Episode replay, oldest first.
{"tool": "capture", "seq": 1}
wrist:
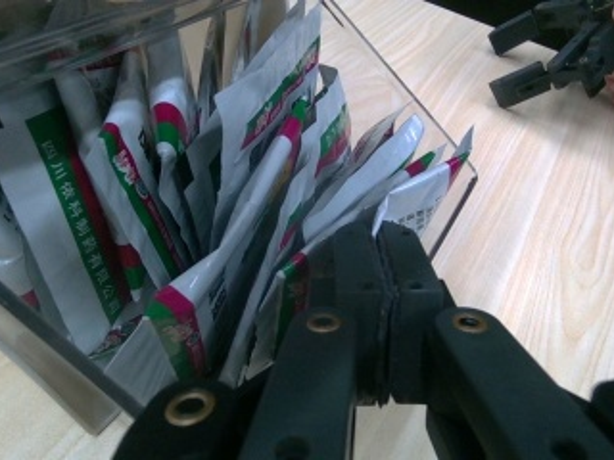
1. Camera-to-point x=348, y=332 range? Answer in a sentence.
Point x=348, y=332 is at a depth of 2.7 inches.
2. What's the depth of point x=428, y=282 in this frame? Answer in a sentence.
Relative to the camera, point x=428, y=282 sits at a depth of 3.2 inches.
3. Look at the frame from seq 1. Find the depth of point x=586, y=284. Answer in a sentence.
The camera sees point x=586, y=284 at a depth of 8.6 inches.
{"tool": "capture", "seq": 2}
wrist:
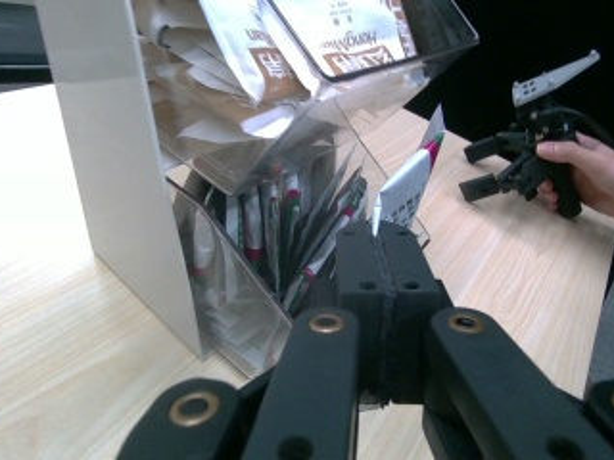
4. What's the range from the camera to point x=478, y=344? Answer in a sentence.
In camera coordinates, point x=478, y=344 has a depth of 2.5 inches.
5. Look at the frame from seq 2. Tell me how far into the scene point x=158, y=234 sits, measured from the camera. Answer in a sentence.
The distance between the lens and point x=158, y=234 is 8.9 inches.
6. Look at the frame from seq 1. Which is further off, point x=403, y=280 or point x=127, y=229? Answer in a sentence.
Comparing point x=403, y=280 with point x=127, y=229, the object at greater depth is point x=127, y=229.
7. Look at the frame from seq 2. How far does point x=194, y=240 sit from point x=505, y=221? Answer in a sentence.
A straight line from point x=505, y=221 to point x=194, y=240 would be 14.1 inches long.
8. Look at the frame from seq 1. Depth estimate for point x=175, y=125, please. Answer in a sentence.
Judging by eye, point x=175, y=125 is 3.8 inches from the camera.
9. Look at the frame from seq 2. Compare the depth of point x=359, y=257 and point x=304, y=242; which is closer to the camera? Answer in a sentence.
Looking at point x=359, y=257 and point x=304, y=242, what sits nearer the lens is point x=359, y=257.
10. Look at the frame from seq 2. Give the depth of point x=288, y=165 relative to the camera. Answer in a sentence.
The estimated depth of point x=288, y=165 from the camera is 8.4 inches.
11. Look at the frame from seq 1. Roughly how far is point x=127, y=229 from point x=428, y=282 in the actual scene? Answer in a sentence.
A straight line from point x=127, y=229 to point x=428, y=282 would be 3.1 inches long.
